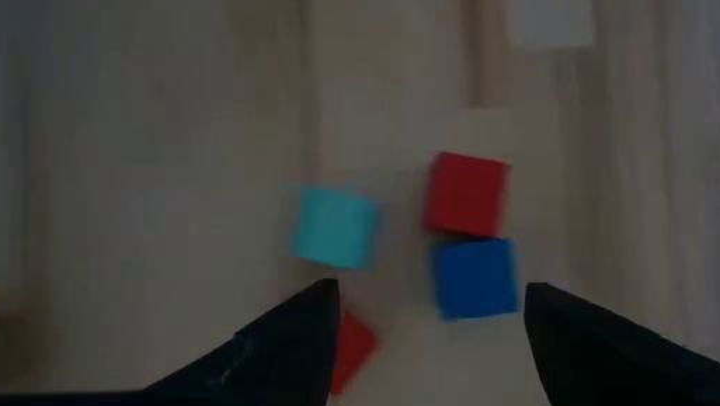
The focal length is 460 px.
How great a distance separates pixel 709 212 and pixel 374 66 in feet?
0.565

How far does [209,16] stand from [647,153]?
215 millimetres

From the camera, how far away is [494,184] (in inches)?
7.04

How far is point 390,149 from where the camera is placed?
8.36 inches

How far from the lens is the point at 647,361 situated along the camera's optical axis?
63 millimetres

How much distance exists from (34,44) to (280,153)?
0.408 ft

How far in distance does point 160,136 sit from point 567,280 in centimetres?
19.8

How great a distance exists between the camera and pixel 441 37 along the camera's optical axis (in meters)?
0.216

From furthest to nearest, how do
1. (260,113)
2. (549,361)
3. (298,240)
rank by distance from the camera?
1. (260,113)
2. (298,240)
3. (549,361)

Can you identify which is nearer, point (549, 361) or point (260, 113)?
point (549, 361)

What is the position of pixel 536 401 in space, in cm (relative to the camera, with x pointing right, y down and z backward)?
(8.1, 9.0, -20.0)

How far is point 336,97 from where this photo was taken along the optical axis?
21.5cm

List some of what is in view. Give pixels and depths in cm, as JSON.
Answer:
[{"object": "red cube", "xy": [468, 194], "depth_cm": 17.9}, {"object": "light blue cube", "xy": [334, 228], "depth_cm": 19.2}, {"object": "small red block", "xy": [350, 347], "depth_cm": 18.8}]

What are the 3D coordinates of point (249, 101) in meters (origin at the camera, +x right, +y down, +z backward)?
(-0.051, -0.046, -0.217)

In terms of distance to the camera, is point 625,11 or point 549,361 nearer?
point 549,361

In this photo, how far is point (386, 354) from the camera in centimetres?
20.5

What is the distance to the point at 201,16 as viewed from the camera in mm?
222

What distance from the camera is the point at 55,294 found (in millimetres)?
214
